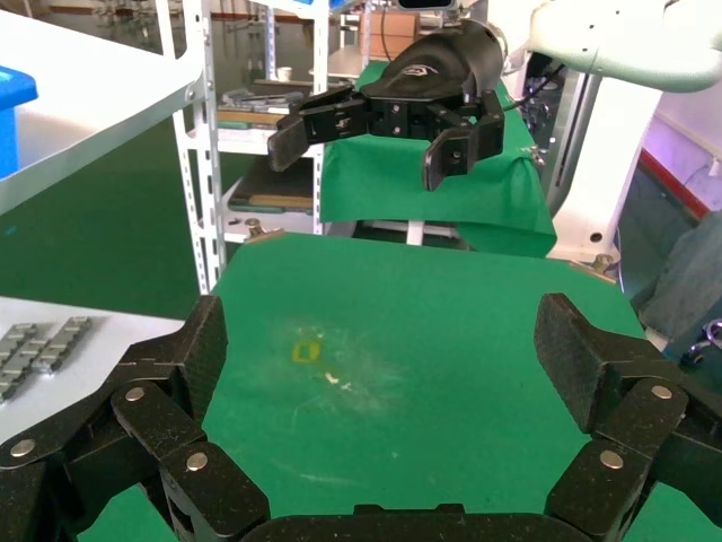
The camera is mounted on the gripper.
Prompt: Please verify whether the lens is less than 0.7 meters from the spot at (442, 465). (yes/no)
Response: Yes.

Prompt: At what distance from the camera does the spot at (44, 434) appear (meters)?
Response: 0.092

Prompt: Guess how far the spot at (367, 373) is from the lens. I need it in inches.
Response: 22.4

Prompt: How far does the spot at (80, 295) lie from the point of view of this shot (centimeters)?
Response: 182.0

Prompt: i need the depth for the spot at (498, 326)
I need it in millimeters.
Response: 661

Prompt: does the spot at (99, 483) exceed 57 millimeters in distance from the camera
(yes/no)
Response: Yes.

